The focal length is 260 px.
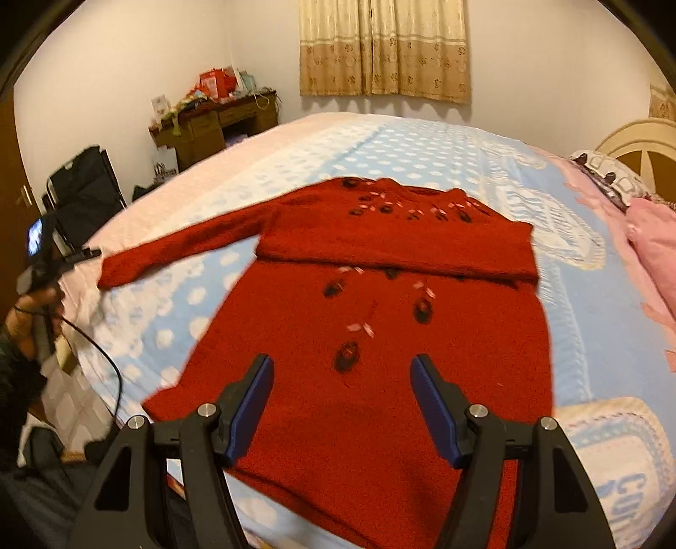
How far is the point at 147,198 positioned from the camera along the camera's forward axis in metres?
0.58

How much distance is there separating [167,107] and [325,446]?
245.5 cm

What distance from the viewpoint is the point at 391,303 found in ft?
0.87

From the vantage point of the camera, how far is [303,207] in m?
0.38

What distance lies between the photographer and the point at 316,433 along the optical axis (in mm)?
182

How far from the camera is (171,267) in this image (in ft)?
1.15

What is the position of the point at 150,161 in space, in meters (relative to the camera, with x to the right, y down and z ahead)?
(-1.678, -1.127, 1.604)

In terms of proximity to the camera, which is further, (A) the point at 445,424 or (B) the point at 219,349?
(B) the point at 219,349

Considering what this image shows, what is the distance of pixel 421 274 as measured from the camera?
0.29 meters

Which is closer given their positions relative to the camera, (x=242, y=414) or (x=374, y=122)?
(x=242, y=414)

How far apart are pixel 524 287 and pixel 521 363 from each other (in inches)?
4.37

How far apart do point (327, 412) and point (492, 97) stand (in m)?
2.41

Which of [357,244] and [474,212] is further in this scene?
[474,212]

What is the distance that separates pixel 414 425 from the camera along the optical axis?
0.579 feet

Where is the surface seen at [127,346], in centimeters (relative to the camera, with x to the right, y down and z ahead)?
(-29.0, 7.6, 25.7)

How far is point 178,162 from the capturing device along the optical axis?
162.6 cm

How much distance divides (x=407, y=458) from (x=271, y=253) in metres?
0.28
